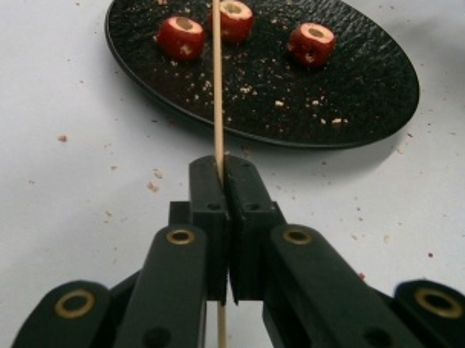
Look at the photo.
> Turned upside down by a half turn, would the image show the plate located at column 332, row 107 in its left half?
yes
> To tow the plate located at column 332, row 107 closer to the centre of the photo, which side of it should the rope be tied to, right or left?
left
